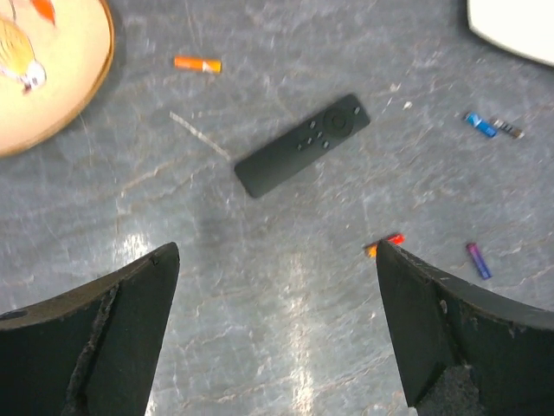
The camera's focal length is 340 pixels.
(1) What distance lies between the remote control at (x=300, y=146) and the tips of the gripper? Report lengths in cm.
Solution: 20.3 centimetres.
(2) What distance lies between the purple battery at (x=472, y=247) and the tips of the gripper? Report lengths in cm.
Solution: 31.5 centimetres.
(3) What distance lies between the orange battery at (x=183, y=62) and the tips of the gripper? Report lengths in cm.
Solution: 25.2 centimetres.
